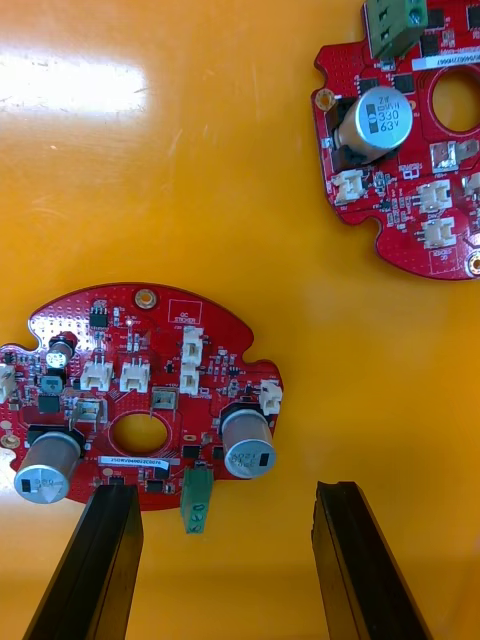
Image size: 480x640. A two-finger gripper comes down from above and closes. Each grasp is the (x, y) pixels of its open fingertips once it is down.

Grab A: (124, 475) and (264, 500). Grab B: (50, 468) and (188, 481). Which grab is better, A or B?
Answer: A

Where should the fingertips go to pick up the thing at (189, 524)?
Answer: [[151, 486], [236, 496]]

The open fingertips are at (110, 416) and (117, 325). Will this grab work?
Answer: Yes

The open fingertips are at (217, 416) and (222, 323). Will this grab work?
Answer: No

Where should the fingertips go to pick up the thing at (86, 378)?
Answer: [[115, 411], [118, 332]]

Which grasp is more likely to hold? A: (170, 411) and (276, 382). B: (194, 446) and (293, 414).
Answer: B

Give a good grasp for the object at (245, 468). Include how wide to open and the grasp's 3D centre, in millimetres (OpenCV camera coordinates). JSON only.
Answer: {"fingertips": [[188, 446], [300, 422]], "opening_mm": 39, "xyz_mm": [5, 42, 134]}

